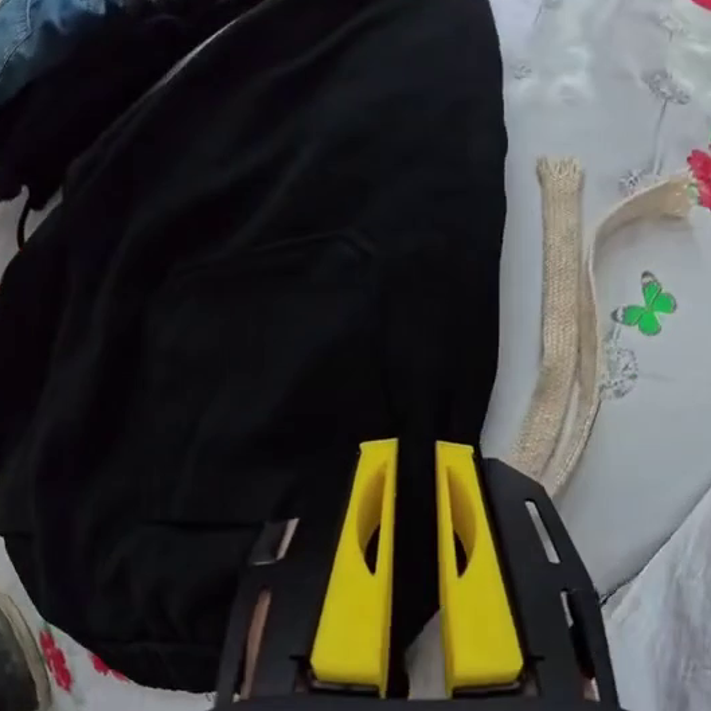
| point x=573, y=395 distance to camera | 14.9 cm |
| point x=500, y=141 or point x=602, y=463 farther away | point x=500, y=141 |
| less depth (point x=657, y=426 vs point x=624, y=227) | point x=657, y=426 |
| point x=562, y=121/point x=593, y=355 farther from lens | point x=562, y=121 |
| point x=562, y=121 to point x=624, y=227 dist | 8.3 cm |
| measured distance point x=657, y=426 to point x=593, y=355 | 4.5 cm |
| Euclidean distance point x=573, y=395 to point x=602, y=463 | 3.3 cm |
